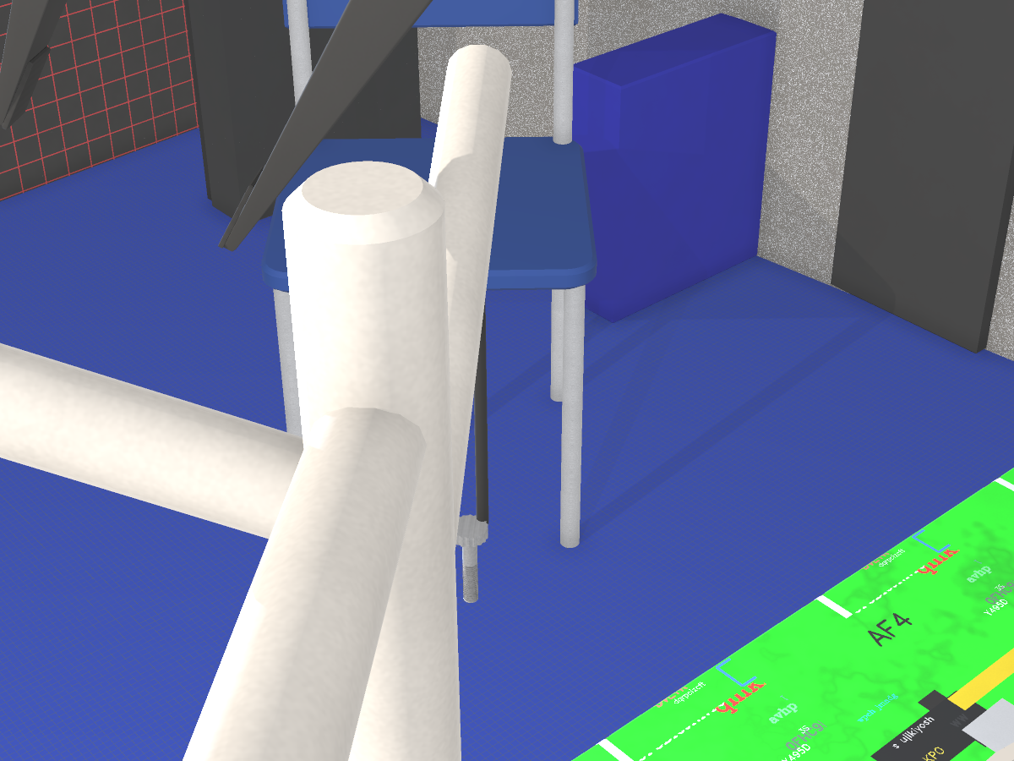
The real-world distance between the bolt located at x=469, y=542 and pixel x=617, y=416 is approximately 7.7 feet.
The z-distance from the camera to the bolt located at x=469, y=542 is 1.0 feet.
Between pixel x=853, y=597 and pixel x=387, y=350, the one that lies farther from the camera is pixel x=853, y=597.
